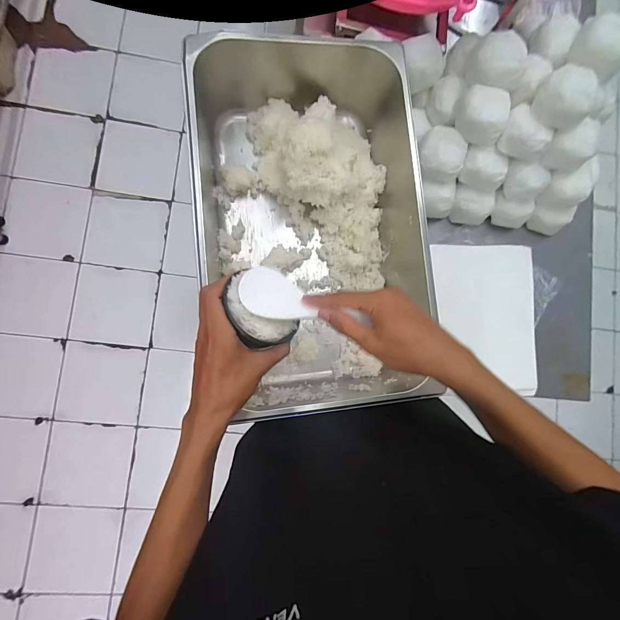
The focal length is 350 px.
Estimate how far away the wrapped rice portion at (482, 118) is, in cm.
55.3
